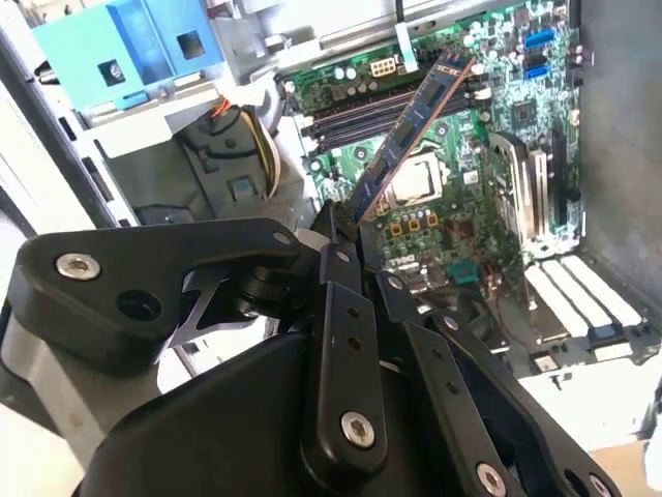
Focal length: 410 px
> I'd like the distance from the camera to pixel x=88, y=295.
around 2.6 inches
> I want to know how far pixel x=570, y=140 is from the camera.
around 14.5 inches
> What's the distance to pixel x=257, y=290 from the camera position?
around 4.2 inches
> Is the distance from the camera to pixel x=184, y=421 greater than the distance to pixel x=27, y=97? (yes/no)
no
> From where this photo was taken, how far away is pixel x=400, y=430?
around 2.9 inches
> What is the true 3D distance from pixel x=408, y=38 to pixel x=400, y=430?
around 12.4 inches
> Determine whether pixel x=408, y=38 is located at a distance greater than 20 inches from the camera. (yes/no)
no
